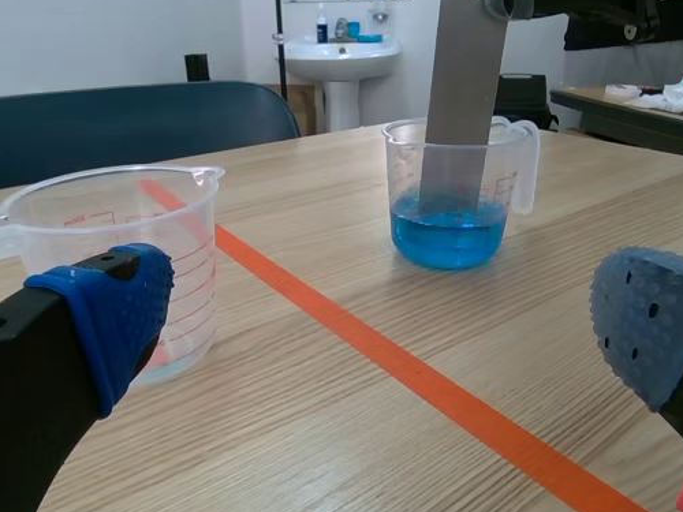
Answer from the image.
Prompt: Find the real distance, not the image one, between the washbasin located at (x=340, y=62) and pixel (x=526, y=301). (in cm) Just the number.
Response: 168

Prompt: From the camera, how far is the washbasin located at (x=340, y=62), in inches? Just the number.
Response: 73

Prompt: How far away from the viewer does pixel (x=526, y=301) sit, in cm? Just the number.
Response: 32

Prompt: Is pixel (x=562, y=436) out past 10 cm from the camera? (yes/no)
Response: Yes

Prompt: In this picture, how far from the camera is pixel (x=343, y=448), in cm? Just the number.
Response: 21

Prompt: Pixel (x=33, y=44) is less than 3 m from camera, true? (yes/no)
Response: Yes

